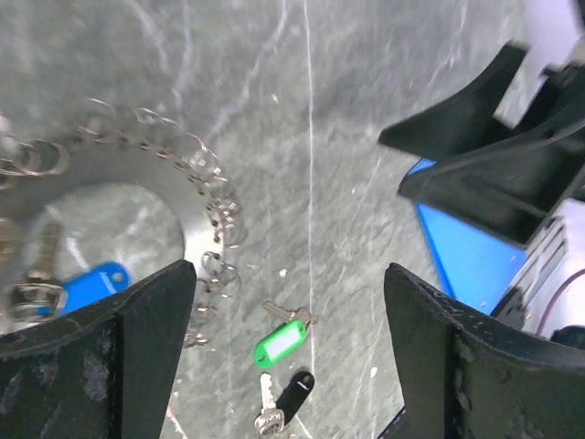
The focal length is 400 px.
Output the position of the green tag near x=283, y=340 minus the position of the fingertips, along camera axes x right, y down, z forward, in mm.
(-9, 76, 161)
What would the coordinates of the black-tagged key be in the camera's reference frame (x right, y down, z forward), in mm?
(-5, 138, 323)
